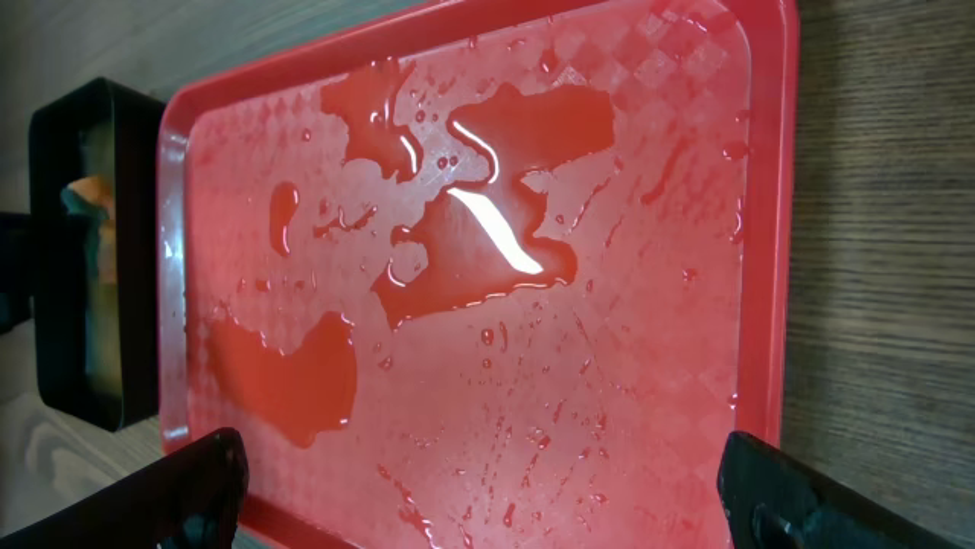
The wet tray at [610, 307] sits 11.6 centimetres from the gripper's fingertips.
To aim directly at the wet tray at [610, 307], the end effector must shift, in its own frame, down.
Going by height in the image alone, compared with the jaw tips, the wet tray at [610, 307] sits higher.
